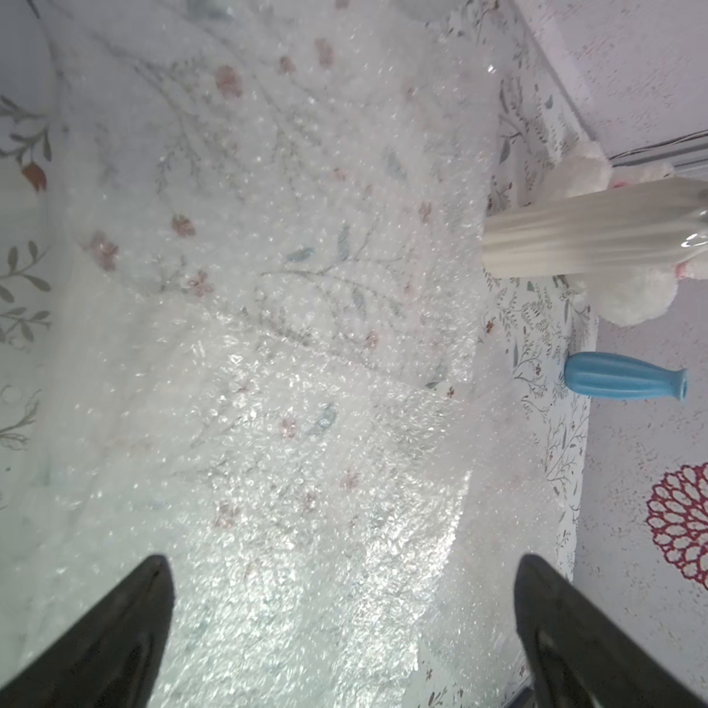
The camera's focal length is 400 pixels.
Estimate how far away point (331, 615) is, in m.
0.257
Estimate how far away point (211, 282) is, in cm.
19.0
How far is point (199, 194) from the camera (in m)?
0.184
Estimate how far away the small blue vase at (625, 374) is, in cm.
49.5
